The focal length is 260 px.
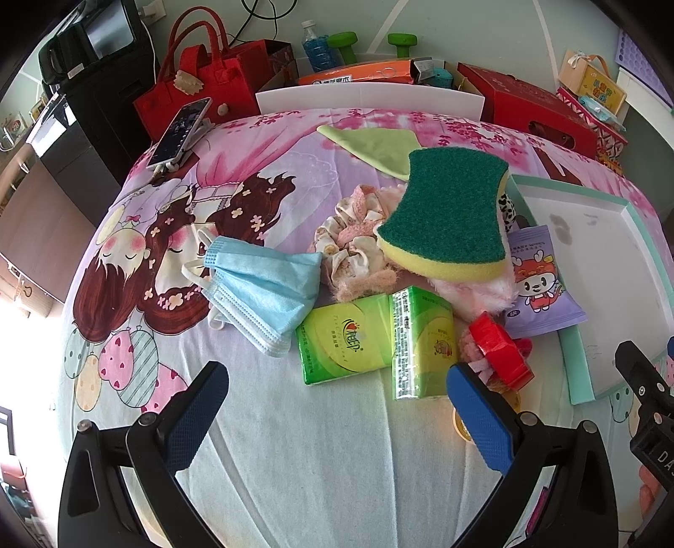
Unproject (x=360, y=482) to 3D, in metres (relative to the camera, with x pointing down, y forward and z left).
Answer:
(0.122, 0.132, -0.016)

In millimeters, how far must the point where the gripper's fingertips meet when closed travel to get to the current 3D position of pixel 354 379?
44

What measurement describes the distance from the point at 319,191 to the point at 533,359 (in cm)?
24.9

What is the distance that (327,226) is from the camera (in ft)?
0.63

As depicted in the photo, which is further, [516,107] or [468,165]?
[516,107]

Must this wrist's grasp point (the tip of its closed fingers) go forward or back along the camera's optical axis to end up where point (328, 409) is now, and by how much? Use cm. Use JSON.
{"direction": "forward", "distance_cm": 2.6}

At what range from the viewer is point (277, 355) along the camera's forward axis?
0.16 metres

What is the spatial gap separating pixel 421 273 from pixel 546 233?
0.459ft

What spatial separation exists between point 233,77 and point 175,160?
0.20 meters

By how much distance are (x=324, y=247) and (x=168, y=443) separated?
6.03 inches

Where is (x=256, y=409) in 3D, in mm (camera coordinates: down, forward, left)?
(82, 160, 55)

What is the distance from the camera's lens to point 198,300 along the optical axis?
0.20m

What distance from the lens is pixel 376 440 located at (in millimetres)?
144

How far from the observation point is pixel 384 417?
0.15 meters

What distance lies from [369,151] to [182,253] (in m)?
0.24

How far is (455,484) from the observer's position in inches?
4.81

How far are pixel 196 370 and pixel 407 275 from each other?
0.576 feet

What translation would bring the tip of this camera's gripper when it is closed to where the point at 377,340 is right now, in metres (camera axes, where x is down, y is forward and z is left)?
(-0.004, 0.024, -0.026)

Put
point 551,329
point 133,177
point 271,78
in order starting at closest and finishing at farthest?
point 551,329 < point 133,177 < point 271,78

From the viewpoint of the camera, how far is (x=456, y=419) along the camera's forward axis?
137 mm

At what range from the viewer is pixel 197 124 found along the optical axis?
32.2cm

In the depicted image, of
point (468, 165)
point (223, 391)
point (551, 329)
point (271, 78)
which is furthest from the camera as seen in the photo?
point (271, 78)

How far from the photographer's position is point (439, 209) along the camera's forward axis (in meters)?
0.14

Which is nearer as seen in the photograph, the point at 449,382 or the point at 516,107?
the point at 449,382

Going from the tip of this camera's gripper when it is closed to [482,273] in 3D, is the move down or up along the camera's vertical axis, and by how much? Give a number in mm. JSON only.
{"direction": "up", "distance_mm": 44}

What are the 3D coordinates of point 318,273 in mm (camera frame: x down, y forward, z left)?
(-11, 169, 11)
